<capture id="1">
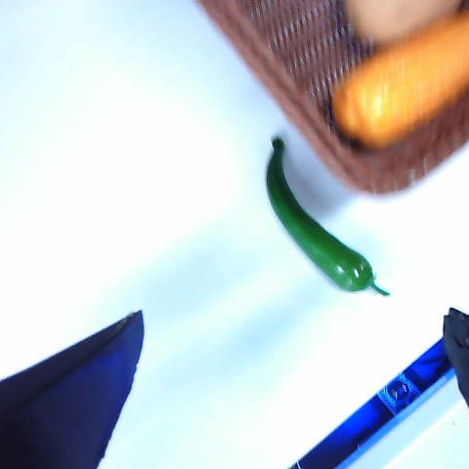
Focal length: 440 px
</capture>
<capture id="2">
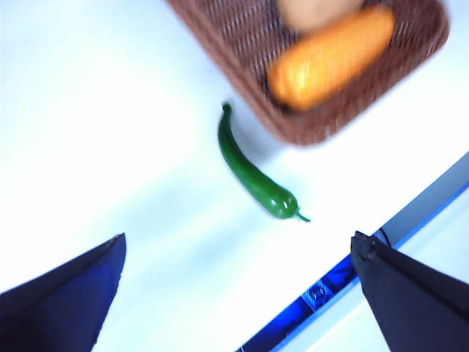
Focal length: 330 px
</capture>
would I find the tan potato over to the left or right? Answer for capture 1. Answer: right
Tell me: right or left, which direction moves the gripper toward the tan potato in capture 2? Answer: right
